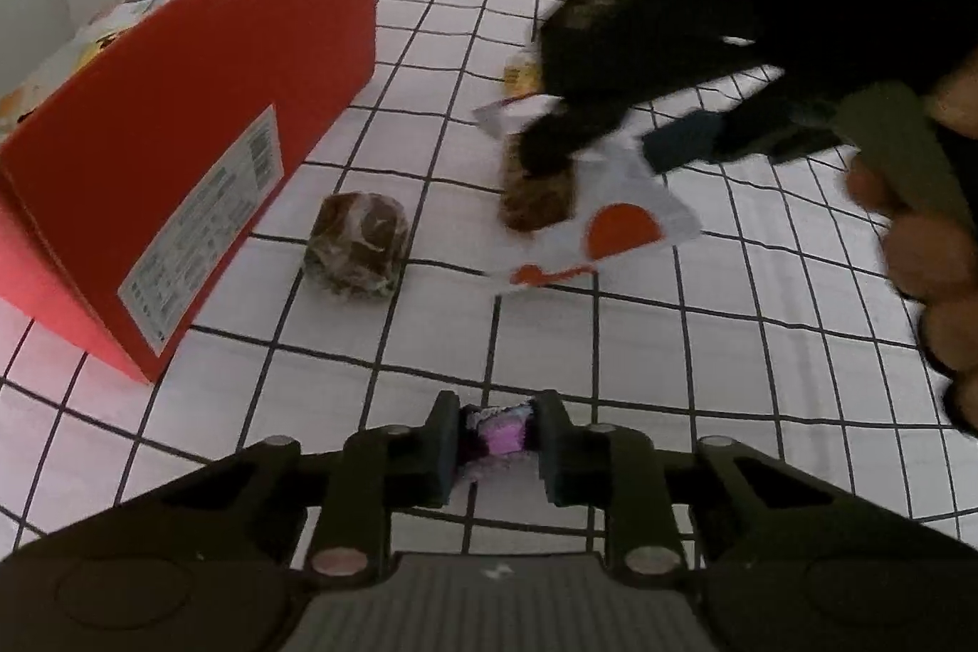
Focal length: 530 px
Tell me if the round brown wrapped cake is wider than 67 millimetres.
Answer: no
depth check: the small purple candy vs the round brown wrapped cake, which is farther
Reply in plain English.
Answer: Comparing the small purple candy with the round brown wrapped cake, the object at greater depth is the round brown wrapped cake.
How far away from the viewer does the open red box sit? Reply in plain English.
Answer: Along the camera's viewing axis, the open red box is 150 millimetres out.
